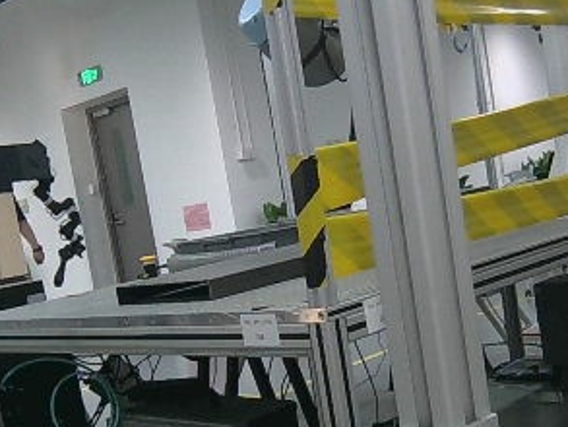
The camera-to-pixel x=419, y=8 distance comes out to 0.39 meters.
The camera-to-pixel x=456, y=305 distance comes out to 0.39 meters.
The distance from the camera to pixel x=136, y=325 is 1.59 meters.
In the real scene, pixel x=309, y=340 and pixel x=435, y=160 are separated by 0.92 meters, point to point.
